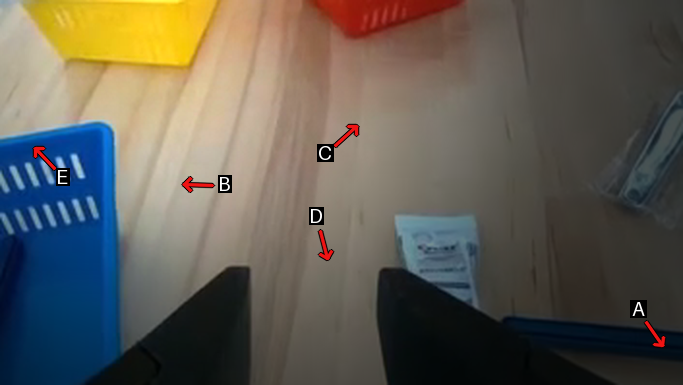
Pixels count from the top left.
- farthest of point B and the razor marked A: point B
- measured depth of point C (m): 0.348
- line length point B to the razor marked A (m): 0.222
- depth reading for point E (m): 0.260
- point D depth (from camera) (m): 0.292
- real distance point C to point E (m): 0.168
